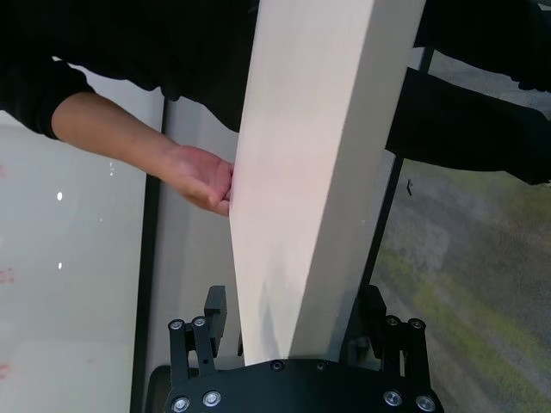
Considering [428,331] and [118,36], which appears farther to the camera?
[428,331]

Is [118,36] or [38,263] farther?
[38,263]

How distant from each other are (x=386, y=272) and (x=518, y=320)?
0.64 metres

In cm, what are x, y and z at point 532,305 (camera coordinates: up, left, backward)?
(-23.8, -65.3, -83.7)

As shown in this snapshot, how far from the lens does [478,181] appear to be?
3.452 ft

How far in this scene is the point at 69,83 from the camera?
508mm

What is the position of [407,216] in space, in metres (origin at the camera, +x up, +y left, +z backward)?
(-0.026, -0.558, -1.382)

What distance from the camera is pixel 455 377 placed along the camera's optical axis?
1044 millimetres

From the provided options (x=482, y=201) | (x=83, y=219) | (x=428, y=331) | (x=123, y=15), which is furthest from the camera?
(x=83, y=219)

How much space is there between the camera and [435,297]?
3.842 ft

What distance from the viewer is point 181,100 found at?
1252 millimetres

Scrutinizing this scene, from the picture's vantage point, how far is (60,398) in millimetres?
1561

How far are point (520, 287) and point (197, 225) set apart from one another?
1.11 m

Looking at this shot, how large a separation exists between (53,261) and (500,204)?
1.60m

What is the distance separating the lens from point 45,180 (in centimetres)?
125.5

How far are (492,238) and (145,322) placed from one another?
1385mm

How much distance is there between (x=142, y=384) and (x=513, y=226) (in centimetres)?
165.6

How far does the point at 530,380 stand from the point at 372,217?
33.31 inches

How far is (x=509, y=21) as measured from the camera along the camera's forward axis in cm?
60.9

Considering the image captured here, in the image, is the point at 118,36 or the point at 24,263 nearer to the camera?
the point at 118,36

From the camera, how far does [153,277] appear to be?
144.6 cm

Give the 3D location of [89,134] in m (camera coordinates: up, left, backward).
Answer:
(0.110, 0.267, -0.491)

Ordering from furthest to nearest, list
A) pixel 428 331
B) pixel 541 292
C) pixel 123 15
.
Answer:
pixel 428 331 > pixel 541 292 > pixel 123 15
